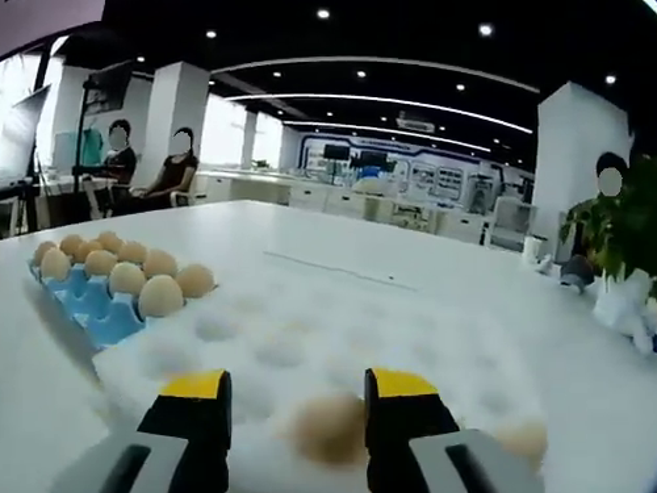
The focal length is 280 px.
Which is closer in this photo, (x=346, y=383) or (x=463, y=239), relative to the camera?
(x=346, y=383)

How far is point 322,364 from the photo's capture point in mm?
176

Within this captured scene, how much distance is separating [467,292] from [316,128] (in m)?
6.41

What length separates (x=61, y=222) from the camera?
1.39 m

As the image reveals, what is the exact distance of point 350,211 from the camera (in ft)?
9.02

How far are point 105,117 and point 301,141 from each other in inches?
173.92

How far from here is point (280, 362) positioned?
0.17 meters

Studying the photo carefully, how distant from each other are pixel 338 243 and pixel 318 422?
534 mm

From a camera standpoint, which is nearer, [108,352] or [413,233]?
[108,352]

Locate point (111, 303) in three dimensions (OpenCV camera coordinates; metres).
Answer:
(-0.182, 0.050, 0.178)

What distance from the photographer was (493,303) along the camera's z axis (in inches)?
16.30

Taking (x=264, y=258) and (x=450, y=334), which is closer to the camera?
(x=450, y=334)

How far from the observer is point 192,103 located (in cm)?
381.5

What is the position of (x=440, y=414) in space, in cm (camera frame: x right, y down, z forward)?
(3.4, 4.9, 6.6)

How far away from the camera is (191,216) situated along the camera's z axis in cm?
71.7

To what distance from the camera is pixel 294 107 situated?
5.88 meters

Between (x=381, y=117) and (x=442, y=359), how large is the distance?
259.76 inches
